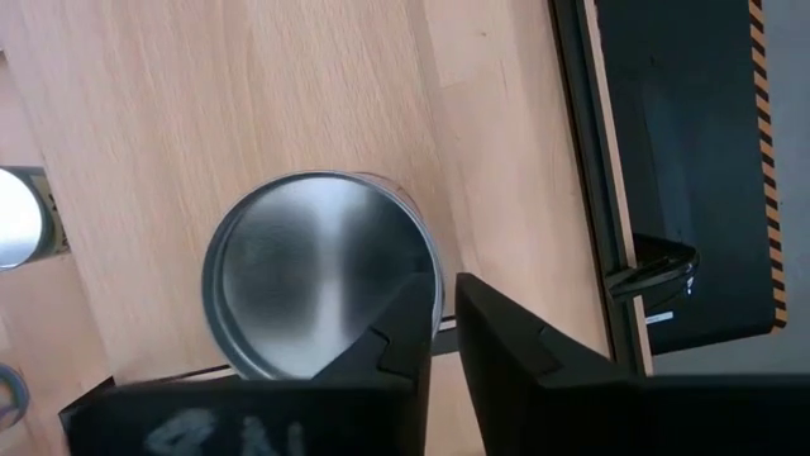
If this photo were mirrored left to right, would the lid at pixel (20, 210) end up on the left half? No.
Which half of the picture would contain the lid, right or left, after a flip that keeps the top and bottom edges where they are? Right.
